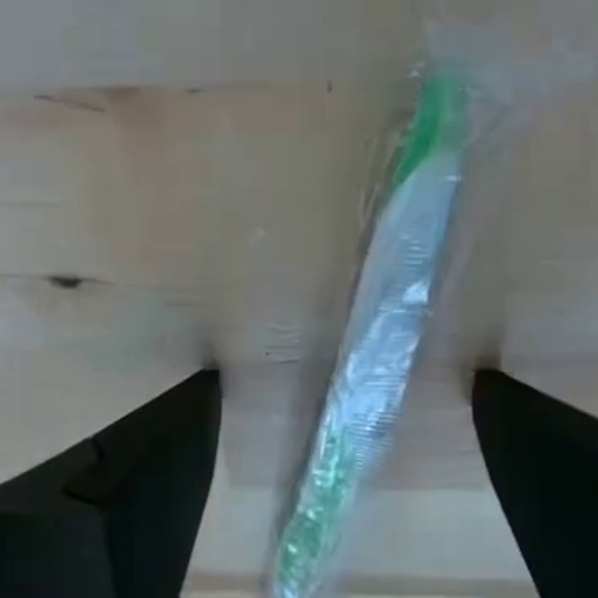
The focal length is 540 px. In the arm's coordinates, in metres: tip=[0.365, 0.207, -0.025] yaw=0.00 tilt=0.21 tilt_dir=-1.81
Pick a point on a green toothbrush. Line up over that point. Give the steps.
Green toothbrush: pixel (381, 334)
Where the gripper would land: (352, 392)
Gap right in the image ≈ 0.002 m
Gap up in the image ≈ 0.026 m
Image right, in the arm's axes = (cos(yaw), sin(yaw)) = (cos(0.00), sin(0.00)) = (1.000, 0.000)
Image up, in the arm's axes = (-sin(yaw), cos(yaw)) = (0.000, 1.000)
Move = gap right × image right + gap up × image up = 0.002 × (1.000, 0.000) + 0.026 × (0.000, 1.000) = (0.002, 0.026) m
Target = tip + move = (0.365, 0.207) + (0.002, 0.026) = (0.367, 0.233) m
Length of the move = √(0.002² + 0.026²) = 0.026 m
Lined up before the move (within 0.02 m)? 0.026 ≥ 0.02, so no
